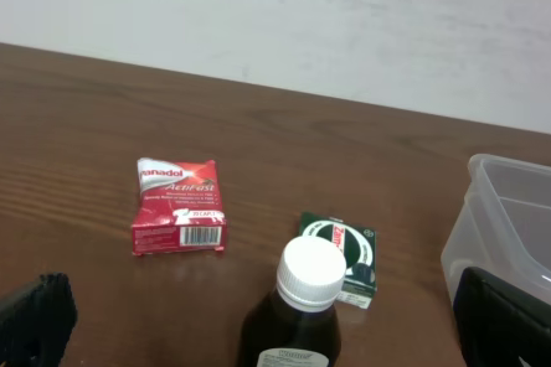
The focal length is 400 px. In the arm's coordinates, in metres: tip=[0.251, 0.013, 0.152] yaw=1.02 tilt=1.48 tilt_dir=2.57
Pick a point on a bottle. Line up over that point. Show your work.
Bottle: at (289, 331)
Spot straight below the gripper: below the image
Error right in the image ≈ 0.031 m
Error up in the image ≈ 0.051 m
Image right, in the arm's axes = (cos(yaw), sin(yaw)) = (cos(1.02), sin(1.02)) = (0.523, 0.852)
Image up, in the arm's axes = (-sin(yaw), cos(yaw)) = (-0.852, 0.523)
Move = error right × image right + error up × image up = 0.031 × (0.523, 0.852) + 0.051 × (-0.852, 0.523) = (-0.027, 0.053) m
Target = tip + move = (0.251, 0.013) + (-0.027, 0.053) = (0.224, 0.066) m
Length of the move = √((-0.027)² + 0.053²) = 0.059 m
Lined up already (within 0.02 m)? 0.059 ≥ 0.02, so no
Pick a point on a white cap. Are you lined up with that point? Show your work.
White cap: at (310, 272)
Spot straight below the gripper: below the image
Error right in the image ≈ 0.034 m
Error up in the image ≈ 0.057 m
Image right, in the arm's axes = (cos(yaw), sin(yaw)) = (cos(1.02), sin(1.02)) = (0.523, 0.852)
Image up, in the arm's axes = (-sin(yaw), cos(yaw)) = (-0.852, 0.523)
Move = error right × image right + error up × image up = 0.034 × (0.523, 0.852) + 0.057 × (-0.852, 0.523) = (-0.031, 0.059) m
Target = tip + move = (0.251, 0.013) + (-0.031, 0.059) = (0.220, 0.072) m
Length of the move = √((-0.031)² + 0.059²) = 0.067 m
Lined up (within 0.02 m)? 0.067 ≥ 0.02, so no
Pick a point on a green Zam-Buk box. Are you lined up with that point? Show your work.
Green Zam-Buk box: at (353, 238)
Spot straight below the gripper: below the image
Error right in the image ≈ 0.100 m
Error up in the image ≈ 0.169 m
Image right, in the arm's axes = (cos(yaw), sin(yaw)) = (cos(1.02), sin(1.02)) = (0.523, 0.852)
Image up, in the arm's axes = (-sin(yaw), cos(yaw)) = (-0.852, 0.523)
Move = error right × image right + error up × image up = 0.100 × (0.523, 0.852) + 0.169 × (-0.852, 0.523) = (-0.092, 0.174) m
Target = tip + move = (0.251, 0.013) + (-0.092, 0.174) = (0.159, 0.187) m
Length of the move = √((-0.092)² + 0.174²) = 0.197 m
Lined up (within 0.02 m)? 0.197 ≥ 0.02, so no
